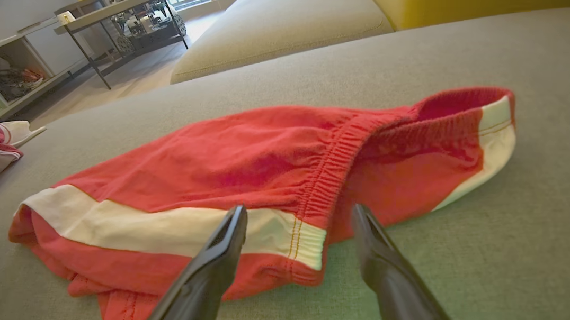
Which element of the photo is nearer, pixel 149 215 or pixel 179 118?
pixel 149 215

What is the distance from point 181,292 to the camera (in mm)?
69

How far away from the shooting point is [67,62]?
6.963 feet

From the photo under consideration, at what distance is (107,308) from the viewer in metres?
0.158

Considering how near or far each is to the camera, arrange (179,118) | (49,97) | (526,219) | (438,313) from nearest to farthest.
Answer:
1. (438,313)
2. (526,219)
3. (179,118)
4. (49,97)

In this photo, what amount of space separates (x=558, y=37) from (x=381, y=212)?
320mm

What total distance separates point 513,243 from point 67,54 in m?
2.880

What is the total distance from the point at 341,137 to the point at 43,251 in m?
0.242

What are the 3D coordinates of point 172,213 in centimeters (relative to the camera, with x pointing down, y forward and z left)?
(3.0, 14.6, 6.1)

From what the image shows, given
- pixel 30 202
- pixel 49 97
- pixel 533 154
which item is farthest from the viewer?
pixel 49 97

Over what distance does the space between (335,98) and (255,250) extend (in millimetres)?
181

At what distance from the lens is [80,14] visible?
2190 mm

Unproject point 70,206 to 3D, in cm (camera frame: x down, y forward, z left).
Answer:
(3.5, 20.2, 16.4)

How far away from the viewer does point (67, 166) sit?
310 millimetres

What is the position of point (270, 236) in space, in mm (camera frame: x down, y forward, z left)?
(38, 129, 7)

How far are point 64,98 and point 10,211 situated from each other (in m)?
2.314

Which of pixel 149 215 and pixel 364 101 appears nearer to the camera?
pixel 149 215

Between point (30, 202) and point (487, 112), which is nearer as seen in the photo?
point (487, 112)

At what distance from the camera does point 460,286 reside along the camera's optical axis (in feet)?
0.393

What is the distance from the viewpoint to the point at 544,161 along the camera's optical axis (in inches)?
6.02

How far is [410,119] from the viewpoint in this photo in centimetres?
15.5

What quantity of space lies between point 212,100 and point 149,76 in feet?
5.879

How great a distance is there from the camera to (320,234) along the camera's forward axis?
0.123 meters
